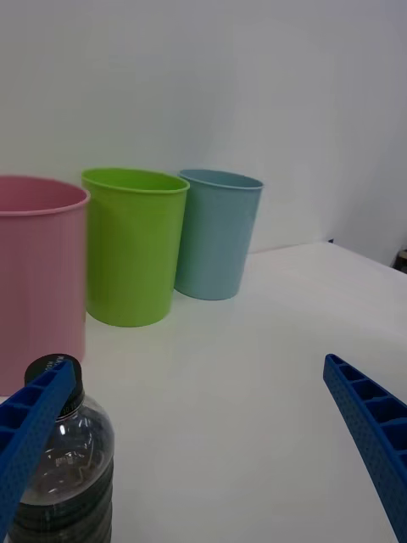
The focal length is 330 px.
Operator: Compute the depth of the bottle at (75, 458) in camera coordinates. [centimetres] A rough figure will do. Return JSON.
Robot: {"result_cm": 19}
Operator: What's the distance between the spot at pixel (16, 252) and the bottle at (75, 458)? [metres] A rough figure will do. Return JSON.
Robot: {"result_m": 0.20}
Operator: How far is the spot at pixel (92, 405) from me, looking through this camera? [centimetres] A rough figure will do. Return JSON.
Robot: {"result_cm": 21}
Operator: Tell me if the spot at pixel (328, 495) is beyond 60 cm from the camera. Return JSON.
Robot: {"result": false}
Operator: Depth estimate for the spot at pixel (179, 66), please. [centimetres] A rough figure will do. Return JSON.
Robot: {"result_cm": 57}
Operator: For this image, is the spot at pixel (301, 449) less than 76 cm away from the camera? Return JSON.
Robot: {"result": true}
